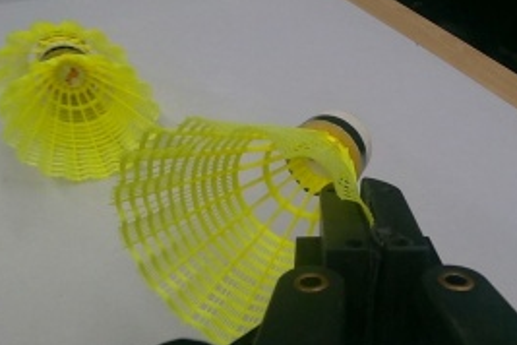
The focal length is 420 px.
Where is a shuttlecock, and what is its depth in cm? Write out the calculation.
Pixel: (78, 109)
Edge pixels: (16, 151), (119, 48)
Size in the image = sqrt((119 - 16)^2 + (151 - 48)^2) = 146 px
Actual size: about 6.9 cm
Distance from the camera = focal length * actual size / size in the image = 420 * 6.9 / 146 = 19.8 cm
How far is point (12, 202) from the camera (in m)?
0.193
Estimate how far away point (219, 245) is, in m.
0.144
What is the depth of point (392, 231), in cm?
8.5
